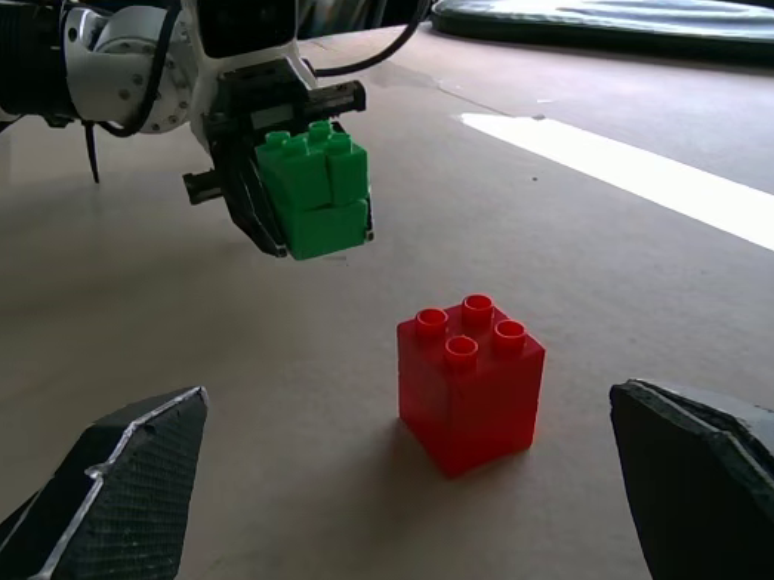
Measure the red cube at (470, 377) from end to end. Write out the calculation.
Physical span ≈ 4.8 cm
Edge pixels: (444, 311), (501, 455)
Apparent span = sqrt((501 - 444)^2 + (455 - 311)^2) = 155 px
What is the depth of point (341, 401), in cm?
20.3
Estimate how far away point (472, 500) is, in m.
0.167
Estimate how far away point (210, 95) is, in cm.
27.2
